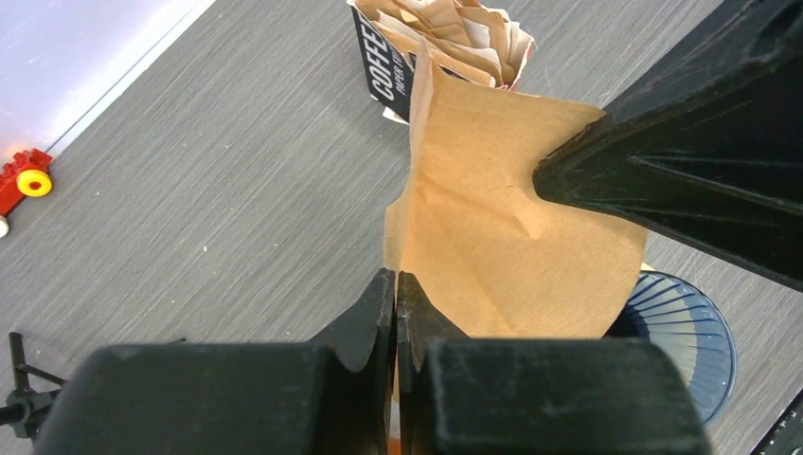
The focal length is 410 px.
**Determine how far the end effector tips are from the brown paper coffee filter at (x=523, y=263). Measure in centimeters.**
4.7 cm

